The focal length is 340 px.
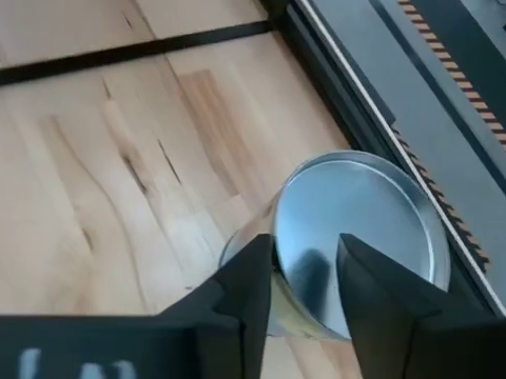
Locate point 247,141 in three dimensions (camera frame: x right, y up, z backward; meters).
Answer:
(-0.004, 0.033, -0.235)

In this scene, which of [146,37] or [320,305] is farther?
[146,37]

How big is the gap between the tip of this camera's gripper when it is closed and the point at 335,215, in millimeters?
16

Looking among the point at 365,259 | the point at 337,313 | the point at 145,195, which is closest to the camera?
the point at 365,259

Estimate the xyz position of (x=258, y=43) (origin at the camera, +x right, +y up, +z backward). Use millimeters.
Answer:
(5, 115, -269)

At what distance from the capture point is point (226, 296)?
6.6 cm

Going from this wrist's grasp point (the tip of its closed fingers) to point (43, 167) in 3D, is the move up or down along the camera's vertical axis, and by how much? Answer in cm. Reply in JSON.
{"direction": "up", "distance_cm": 3.1}

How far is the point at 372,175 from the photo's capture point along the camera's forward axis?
4.81 inches

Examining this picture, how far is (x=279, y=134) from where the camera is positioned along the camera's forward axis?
0.800ft

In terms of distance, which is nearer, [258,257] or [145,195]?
[258,257]

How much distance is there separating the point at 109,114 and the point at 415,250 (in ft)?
0.615

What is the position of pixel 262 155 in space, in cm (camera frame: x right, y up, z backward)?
(0.7, 2.3, -23.4)

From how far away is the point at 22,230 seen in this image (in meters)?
0.180

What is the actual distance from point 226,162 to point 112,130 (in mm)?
72

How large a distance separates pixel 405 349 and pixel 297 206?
2.25 inches

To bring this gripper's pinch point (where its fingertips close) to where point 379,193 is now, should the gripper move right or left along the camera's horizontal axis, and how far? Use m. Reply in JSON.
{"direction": "right", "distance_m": 0.029}

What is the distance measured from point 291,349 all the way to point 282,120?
6.02 inches

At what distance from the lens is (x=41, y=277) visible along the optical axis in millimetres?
175

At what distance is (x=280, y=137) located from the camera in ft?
0.800

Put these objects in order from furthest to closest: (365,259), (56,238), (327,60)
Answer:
(327,60) → (56,238) → (365,259)

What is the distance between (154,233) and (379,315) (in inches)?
5.86

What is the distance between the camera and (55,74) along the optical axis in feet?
0.704

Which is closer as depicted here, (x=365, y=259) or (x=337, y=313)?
(x=365, y=259)

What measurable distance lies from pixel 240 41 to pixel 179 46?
47 millimetres

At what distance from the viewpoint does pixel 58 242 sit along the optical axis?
182 mm

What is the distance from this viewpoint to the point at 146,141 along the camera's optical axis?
0.705ft

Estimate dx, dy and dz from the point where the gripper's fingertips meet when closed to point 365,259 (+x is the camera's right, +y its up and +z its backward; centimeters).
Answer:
(1.1, 0.2, 2.6)
